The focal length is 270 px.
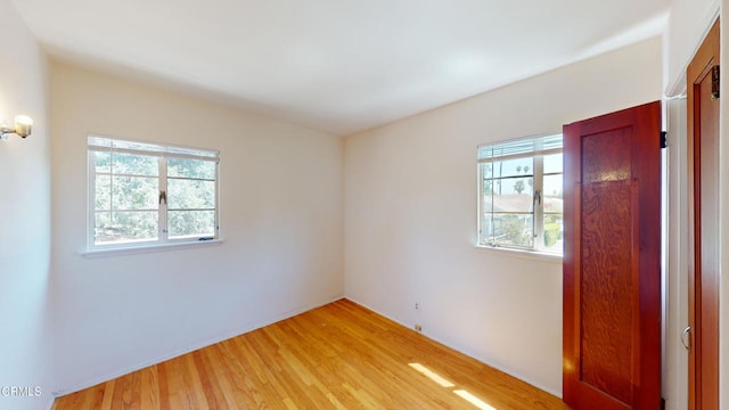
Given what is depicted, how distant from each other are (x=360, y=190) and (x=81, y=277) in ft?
9.88

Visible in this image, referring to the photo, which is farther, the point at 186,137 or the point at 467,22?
the point at 186,137

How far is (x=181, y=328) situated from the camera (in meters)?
2.67

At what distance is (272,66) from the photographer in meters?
2.08

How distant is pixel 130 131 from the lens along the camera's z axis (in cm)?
237

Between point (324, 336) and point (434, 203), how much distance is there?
1.98 meters

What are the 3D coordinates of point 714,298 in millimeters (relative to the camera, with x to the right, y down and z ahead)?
(1144, 307, 867)

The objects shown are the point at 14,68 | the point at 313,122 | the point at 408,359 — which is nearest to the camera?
the point at 14,68

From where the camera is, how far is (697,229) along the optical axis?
105 centimetres

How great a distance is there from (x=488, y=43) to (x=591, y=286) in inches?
69.9

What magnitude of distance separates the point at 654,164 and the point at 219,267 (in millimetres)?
3678

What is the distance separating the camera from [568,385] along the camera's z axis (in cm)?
192

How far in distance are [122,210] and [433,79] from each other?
298 cm

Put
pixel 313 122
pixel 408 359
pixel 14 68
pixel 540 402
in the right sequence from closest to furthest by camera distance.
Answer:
pixel 14 68, pixel 540 402, pixel 408 359, pixel 313 122

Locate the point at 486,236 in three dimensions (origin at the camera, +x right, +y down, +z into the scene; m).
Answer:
(1.21, 0.31, 2.61)

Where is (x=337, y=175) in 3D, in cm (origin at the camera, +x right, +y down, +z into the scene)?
(-42, -46, 420)

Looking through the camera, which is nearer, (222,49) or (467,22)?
(467,22)

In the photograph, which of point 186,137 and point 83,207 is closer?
point 83,207

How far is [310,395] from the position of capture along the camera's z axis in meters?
2.11

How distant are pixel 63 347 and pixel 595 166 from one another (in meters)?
4.15

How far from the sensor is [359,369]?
2.44 metres

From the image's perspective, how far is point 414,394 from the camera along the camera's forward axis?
2.12 meters

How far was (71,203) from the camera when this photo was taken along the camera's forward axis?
2115 millimetres
